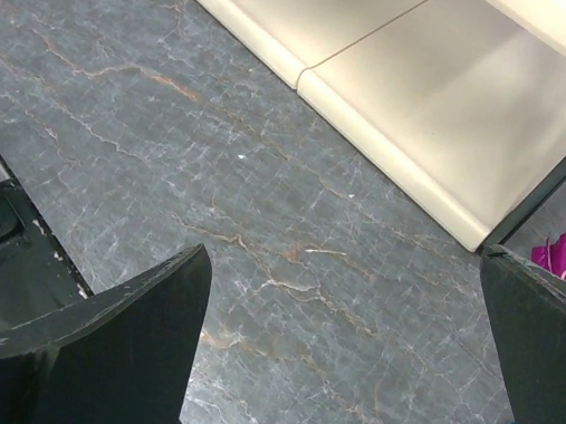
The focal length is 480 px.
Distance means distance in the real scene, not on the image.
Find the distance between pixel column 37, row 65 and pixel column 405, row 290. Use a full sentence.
The direct distance between pixel column 37, row 65 and pixel column 405, row 290 works out to 0.407 meters.

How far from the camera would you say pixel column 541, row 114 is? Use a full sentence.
The image puts pixel column 541, row 114 at a depth of 0.439 meters.

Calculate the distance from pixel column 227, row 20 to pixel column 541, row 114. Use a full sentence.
In the real scene, pixel column 227, row 20 and pixel column 541, row 114 are separated by 0.334 meters, point to point.

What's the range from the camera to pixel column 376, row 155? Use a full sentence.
Pixel column 376, row 155 lies at roughly 0.427 meters from the camera.

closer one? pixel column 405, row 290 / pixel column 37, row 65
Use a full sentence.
In this photo, of pixel column 405, row 290 and pixel column 37, row 65, the one closer to the camera is pixel column 405, row 290.

